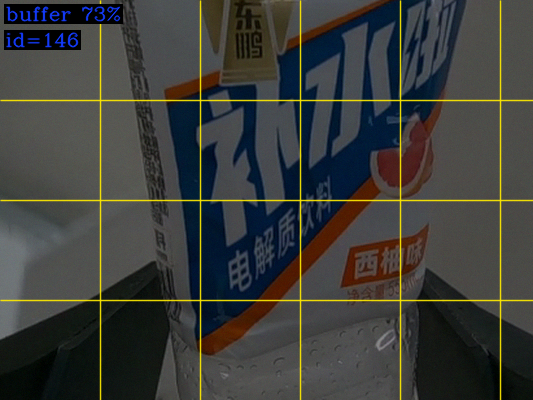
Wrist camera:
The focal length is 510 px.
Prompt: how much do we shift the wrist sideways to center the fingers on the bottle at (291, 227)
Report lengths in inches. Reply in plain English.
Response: Something like 0.1 inches to the right.

